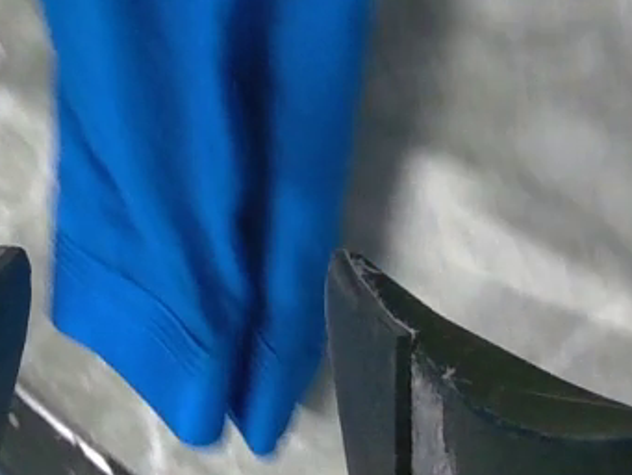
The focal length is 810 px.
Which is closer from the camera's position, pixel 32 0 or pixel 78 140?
pixel 78 140

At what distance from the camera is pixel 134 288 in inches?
7.68

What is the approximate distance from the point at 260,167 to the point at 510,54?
5.3cm

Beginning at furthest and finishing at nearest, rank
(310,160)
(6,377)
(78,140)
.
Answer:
(78,140) > (310,160) > (6,377)

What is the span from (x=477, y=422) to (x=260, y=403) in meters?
0.119

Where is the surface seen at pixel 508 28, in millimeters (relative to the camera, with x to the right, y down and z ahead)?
(35, -39, 151)

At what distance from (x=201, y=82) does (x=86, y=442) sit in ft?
0.600

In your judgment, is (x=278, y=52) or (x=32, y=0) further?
(x=32, y=0)

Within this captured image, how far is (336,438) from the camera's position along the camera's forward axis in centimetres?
21.9

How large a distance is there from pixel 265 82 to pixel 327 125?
0.015 meters

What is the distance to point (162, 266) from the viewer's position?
0.602 feet

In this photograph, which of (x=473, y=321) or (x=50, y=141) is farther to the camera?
(x=50, y=141)

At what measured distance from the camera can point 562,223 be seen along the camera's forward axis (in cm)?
16.2

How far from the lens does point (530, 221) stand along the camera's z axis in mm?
165

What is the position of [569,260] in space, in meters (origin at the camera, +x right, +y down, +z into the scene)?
(0.048, 0.004, 0.164)

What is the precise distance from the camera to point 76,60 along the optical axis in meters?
0.184

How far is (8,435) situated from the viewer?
329 mm

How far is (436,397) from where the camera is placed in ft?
0.276

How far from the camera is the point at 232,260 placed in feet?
0.572

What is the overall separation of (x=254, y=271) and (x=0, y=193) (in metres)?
0.133

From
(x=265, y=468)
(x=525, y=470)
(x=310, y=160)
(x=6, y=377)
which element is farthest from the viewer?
(x=265, y=468)

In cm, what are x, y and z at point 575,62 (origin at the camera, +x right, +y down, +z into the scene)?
(4.6, -3.1, 14.8)

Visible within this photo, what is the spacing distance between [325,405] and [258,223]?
6.6 cm
